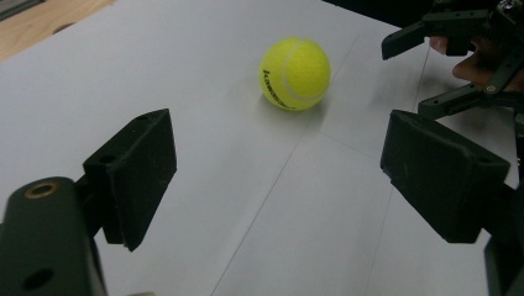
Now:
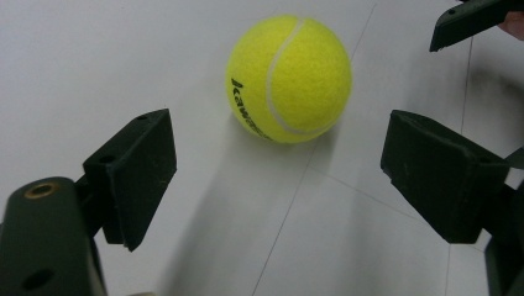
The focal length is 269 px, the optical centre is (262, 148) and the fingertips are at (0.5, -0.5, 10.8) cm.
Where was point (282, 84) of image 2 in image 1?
[290, 69]
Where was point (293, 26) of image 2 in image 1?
[297, 41]
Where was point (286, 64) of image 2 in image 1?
[292, 59]
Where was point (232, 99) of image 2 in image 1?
[263, 81]
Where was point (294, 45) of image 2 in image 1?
[297, 50]
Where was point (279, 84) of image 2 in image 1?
[289, 69]
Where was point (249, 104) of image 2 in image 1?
[272, 82]
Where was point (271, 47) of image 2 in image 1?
[284, 51]
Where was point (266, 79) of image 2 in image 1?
[282, 67]
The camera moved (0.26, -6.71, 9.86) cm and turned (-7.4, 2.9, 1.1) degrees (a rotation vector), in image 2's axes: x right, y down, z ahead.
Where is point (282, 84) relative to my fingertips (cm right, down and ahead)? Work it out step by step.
In image 1: (290, 69)
Lens distortion: small
With the camera's turn undone = (290, 69) rotated by (7.4, -2.9, -1.1) degrees = (275, 30)
Parallax in y = 30 − 84 = -54 px
Pixels from centre = 30 − 148 = -118 px
Depth = (focal length × move down − pixels from centre × move ahead) / parallax = (269 × (-6.71) − (-118) × 9.86) / (-54) = (-1804.99 − (-1163.48)) / (-54) = -641.51 / (-54) = 11.9 cm
Right of the camera = (x − centre x) × depth / focal length = (282 − 262) × 11.9 / 269 = 0.9 cm
Down from the camera = (y − centre y) × depth / focal length = (84 − 148) × 11.9 / 269 = -2.8 cm
Offset = (right, down, depth) − fingertips = (0.9, -2.8, 11.9) − (0.5, -0.5, 10.8) = (0.4, -2.3, 1.1) cm
Between the fingers? no
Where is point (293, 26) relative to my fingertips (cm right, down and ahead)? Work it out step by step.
In image 1: (297, 41)
Lens distortion: small
With the camera's turn undone = (297, 41) rotated by (7.4, -2.9, -1.1) degrees = (282, -2)
Parallax in y = -2 − 26 = -28 px
Pixels from centre = -2 − 148 = -150 px
Depth = (focal length × move down − pixels from centre × move ahead) / parallax = (269 × (-6.71) − (-150) × 9.86) / (-28) = (-1804.99 − (-1479)) / (-28) = -325.99 / (-28) = 11.6 cm
Right of the camera = (x − centre x) × depth / focal length = (293 − 262) × 11.6 / 269 = 1.3 cm
Down from the camera = (y − centre y) × depth / focal length = (26 − 148) × 11.6 / 269 = -5.3 cm
Offset = (right, down, depth) − fingertips = (1.3, -5.3, 11.6) − (0.5, -0.5, 10.8) = (0.8, -4.8, 0.8) cm
Between the fingers? no
